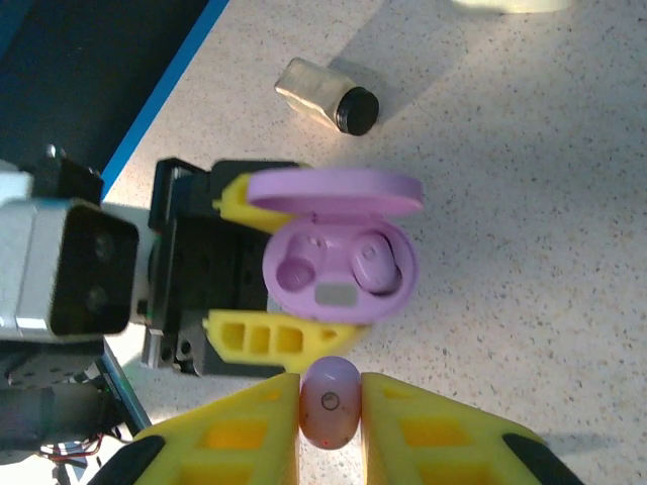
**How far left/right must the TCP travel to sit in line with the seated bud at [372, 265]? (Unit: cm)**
right by 1.5 centimetres

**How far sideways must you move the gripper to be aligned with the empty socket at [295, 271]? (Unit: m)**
left by 0.013 metres

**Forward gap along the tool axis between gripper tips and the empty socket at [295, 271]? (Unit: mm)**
66 millimetres

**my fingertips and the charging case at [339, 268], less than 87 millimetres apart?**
yes

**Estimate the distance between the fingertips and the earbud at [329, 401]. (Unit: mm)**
5 millimetres

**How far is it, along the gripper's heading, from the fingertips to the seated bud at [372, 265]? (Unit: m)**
0.054 metres

